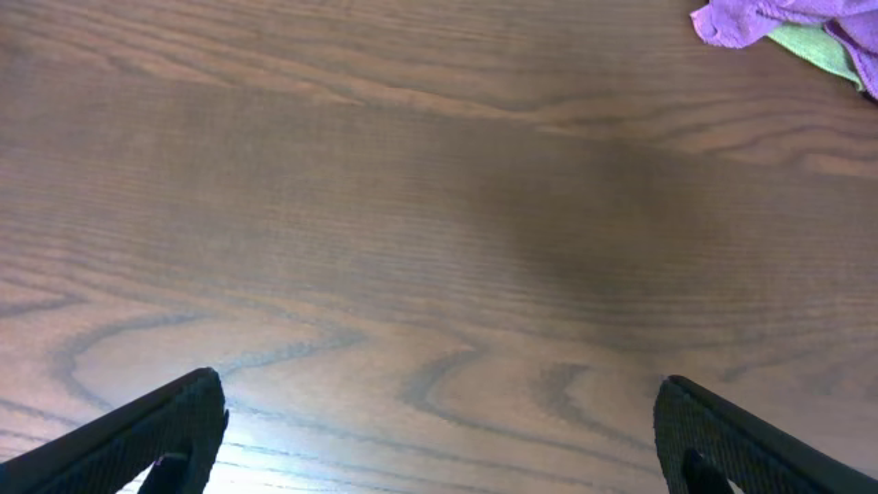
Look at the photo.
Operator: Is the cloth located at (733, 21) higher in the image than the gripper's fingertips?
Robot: yes
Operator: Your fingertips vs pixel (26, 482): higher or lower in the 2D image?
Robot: higher
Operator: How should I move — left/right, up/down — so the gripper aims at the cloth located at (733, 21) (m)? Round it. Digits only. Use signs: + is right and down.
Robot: 0.25, -0.09
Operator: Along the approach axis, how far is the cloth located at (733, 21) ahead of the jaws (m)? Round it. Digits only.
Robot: 0.35
